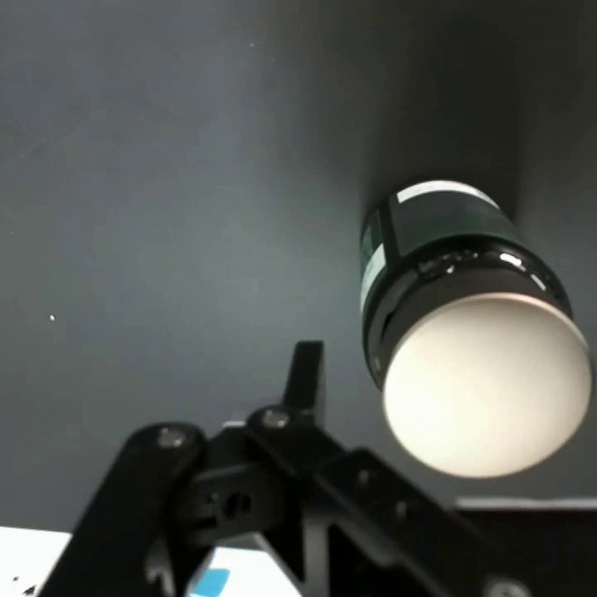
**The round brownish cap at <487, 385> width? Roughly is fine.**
5 cm

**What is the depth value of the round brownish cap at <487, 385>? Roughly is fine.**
16 cm

